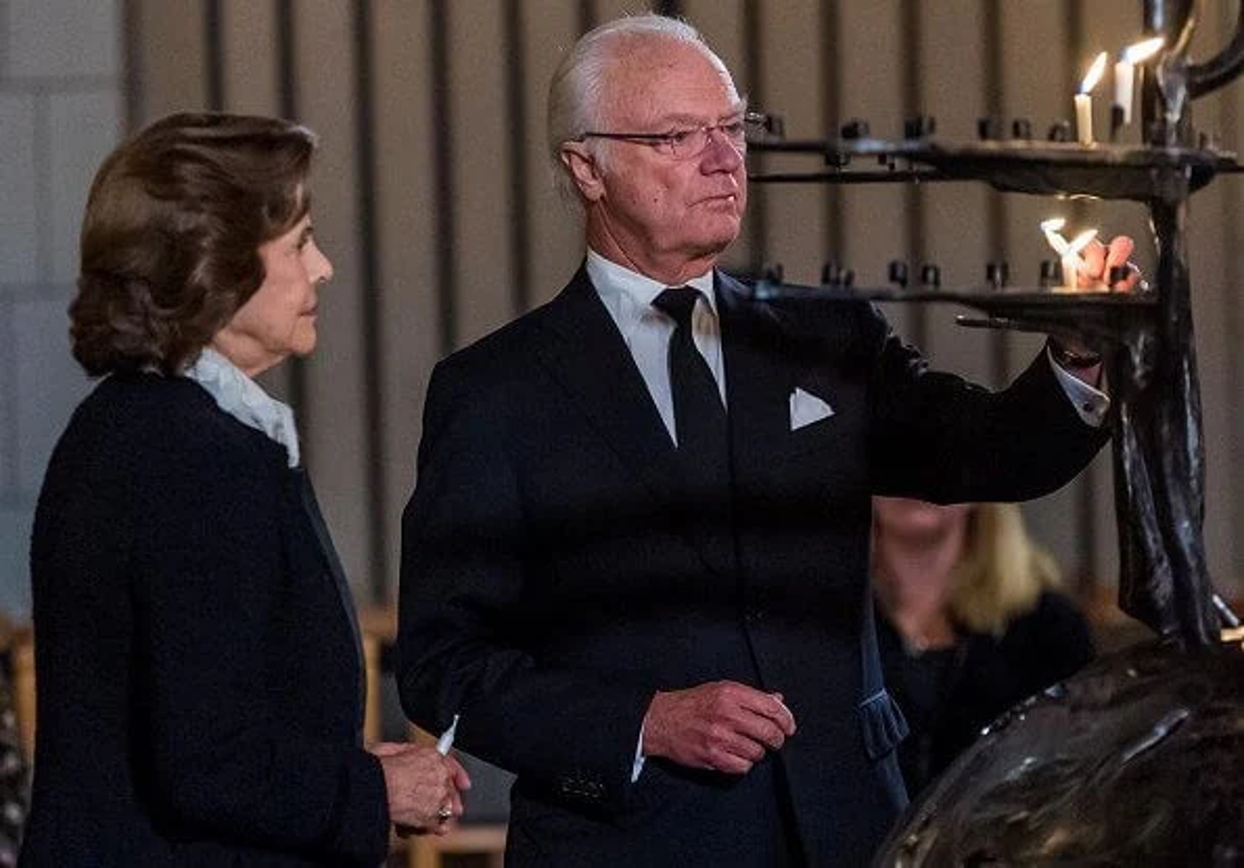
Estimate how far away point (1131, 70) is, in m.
8.043
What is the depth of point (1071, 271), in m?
8.227
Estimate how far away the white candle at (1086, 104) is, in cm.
816.0
